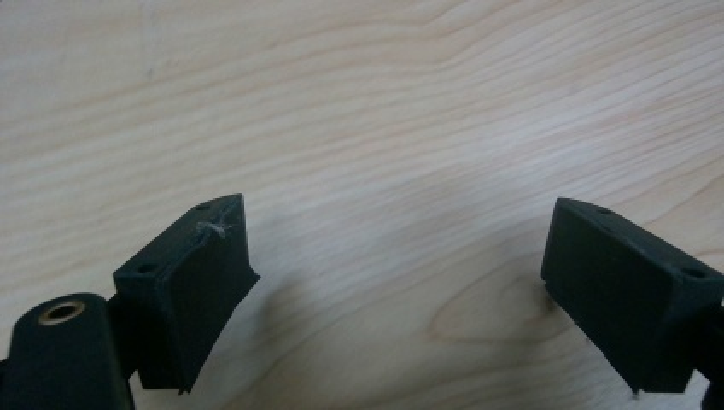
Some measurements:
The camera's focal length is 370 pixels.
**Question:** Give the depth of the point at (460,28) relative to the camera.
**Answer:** 15.8 centimeters

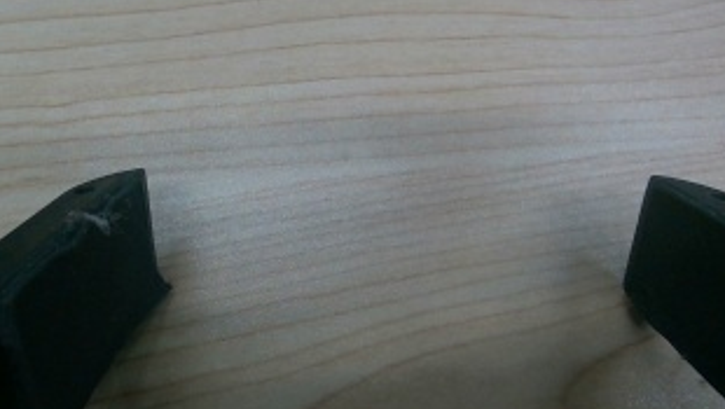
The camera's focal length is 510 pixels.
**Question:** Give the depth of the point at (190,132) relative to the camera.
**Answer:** 11.1 centimeters

